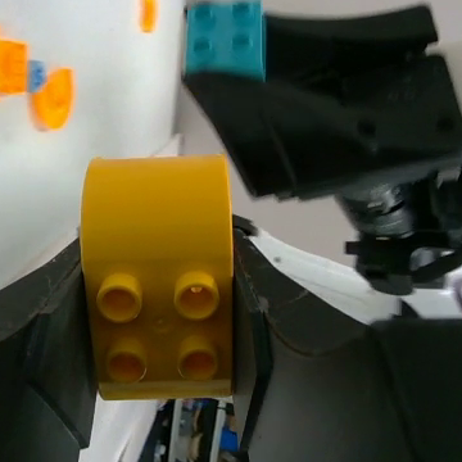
what is distance of the teal lego brick at (x=223, y=32) to the camera Answer: 21.5 cm or so.
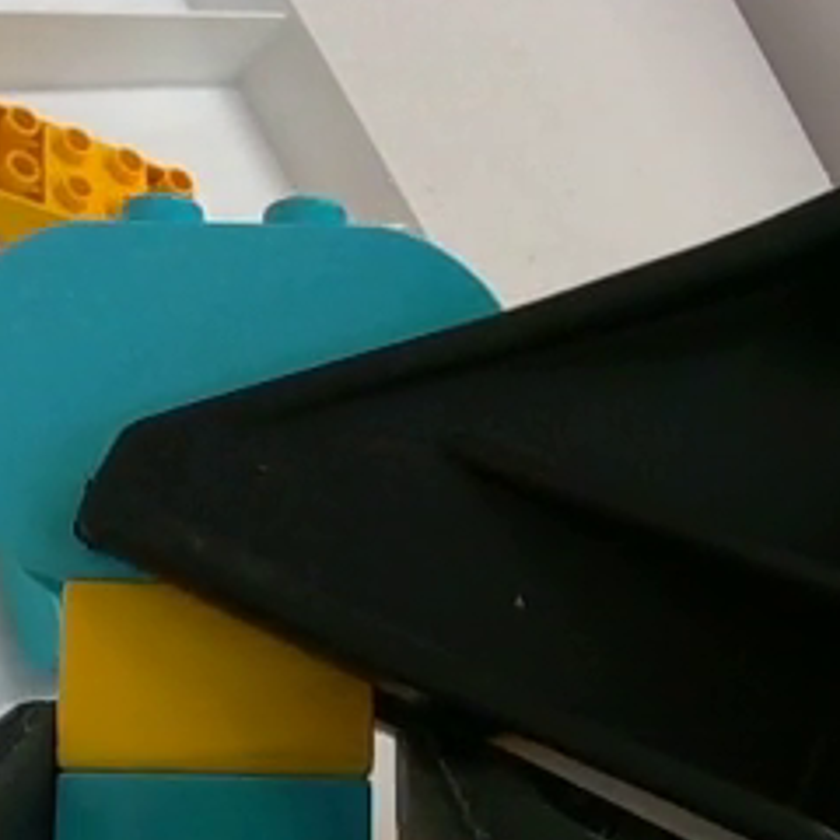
what is distance of the yellow brick at (x=176, y=687) to the camera Answer: 13.8 cm or so.
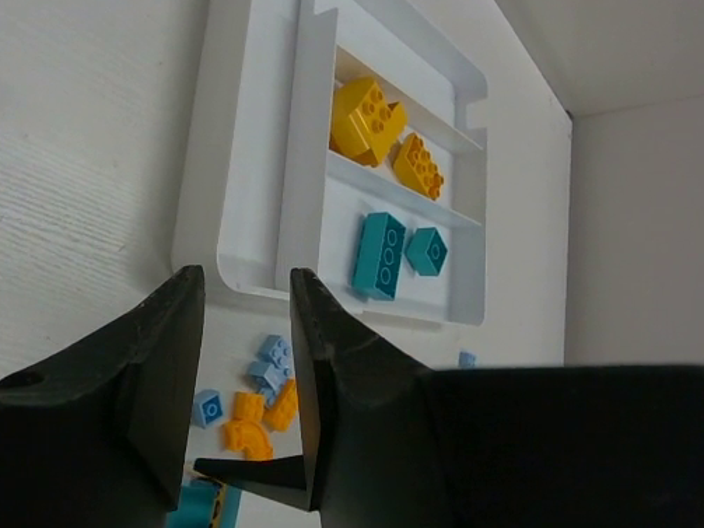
what is distance of the white tray at (x=255, y=219) to the camera Answer: 36.1 cm or so.
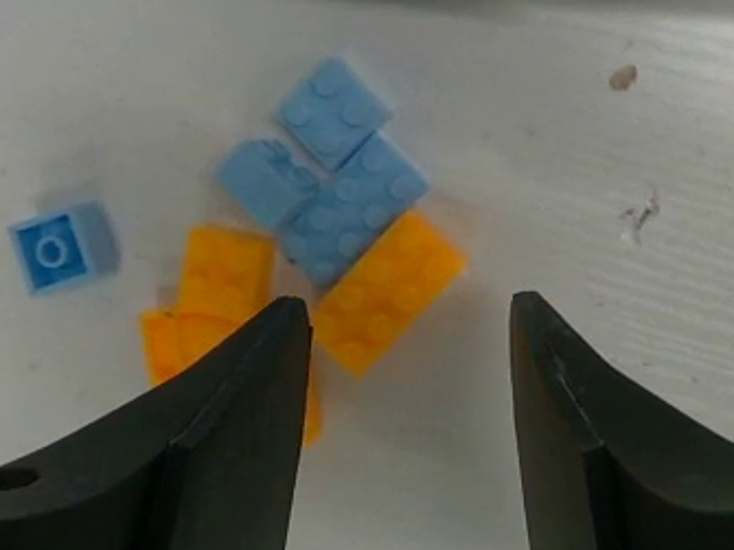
what is distance of the small light blue lego at (x=261, y=172) to the camera Answer: 16.8 cm or so.
